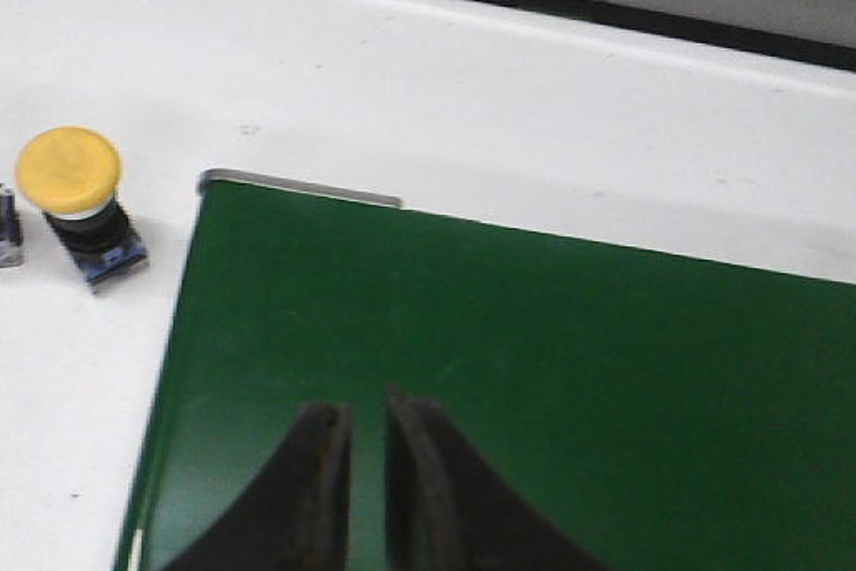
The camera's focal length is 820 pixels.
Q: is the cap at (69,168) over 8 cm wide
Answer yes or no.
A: No
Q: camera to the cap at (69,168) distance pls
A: Looking through the camera, the cap at (69,168) is about 31.1 cm away.
